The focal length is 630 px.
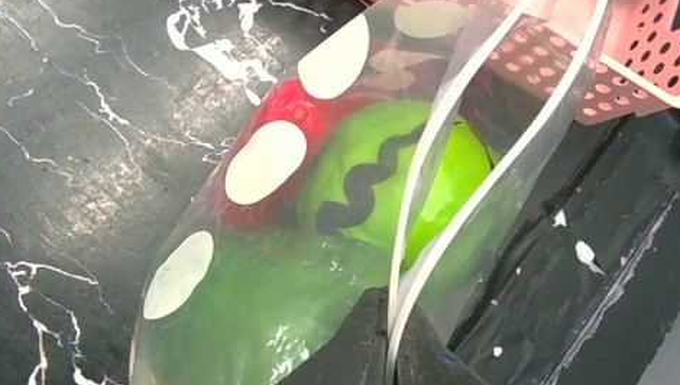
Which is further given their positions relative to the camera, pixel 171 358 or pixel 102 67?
pixel 102 67

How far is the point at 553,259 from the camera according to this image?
1.291 feet

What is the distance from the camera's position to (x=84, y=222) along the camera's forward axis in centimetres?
32.5

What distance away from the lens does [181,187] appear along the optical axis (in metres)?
0.338

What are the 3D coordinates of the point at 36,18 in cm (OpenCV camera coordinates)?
(-15.1, -8.7, 33.3)

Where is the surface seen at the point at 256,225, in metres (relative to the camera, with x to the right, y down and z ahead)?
(-0.022, 0.009, 0.170)

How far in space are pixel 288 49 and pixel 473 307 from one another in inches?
7.34

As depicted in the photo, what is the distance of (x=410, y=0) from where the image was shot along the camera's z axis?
0.191 meters

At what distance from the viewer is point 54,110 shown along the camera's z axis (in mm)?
329

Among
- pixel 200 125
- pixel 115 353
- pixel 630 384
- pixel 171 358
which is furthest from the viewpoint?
pixel 630 384

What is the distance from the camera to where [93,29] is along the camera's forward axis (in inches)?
13.36

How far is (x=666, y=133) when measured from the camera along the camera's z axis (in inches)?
16.96

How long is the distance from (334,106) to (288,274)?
5.4cm

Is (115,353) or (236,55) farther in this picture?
(236,55)

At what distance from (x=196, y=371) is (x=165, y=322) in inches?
0.77

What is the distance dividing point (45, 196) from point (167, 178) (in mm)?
58

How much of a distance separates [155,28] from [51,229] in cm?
11.7

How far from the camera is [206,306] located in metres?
0.160

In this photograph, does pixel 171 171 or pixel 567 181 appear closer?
pixel 171 171

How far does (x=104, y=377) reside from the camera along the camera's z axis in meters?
0.316

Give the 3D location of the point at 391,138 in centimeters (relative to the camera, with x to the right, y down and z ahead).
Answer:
(1.4, -1.5, 17.2)

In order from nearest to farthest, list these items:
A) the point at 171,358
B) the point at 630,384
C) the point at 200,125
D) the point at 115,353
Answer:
the point at 171,358
the point at 115,353
the point at 200,125
the point at 630,384

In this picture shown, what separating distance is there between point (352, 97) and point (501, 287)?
237 millimetres
